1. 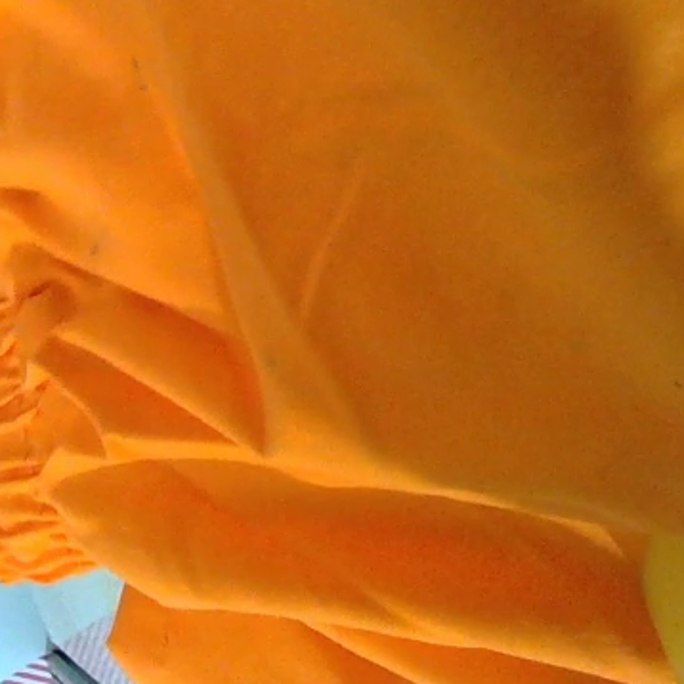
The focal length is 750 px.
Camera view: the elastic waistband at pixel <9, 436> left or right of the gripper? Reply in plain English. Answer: The elastic waistband at pixel <9, 436>? left.
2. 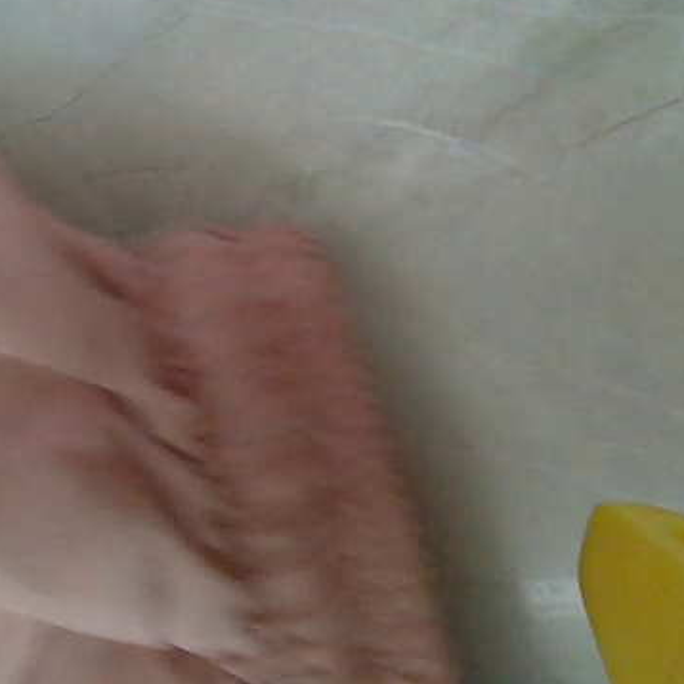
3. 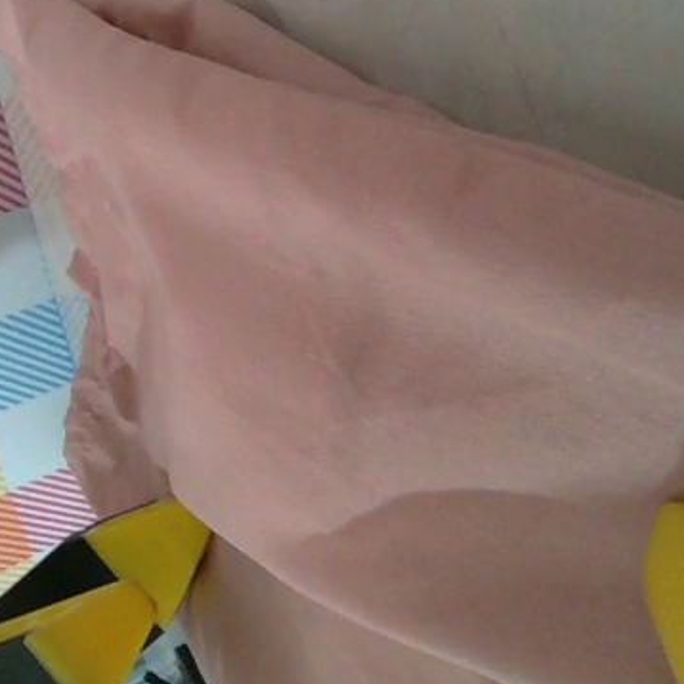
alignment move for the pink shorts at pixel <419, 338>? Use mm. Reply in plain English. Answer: 24mm right and 10mm up.
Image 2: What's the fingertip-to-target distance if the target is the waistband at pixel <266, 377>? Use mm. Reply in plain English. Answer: Something like 40mm.
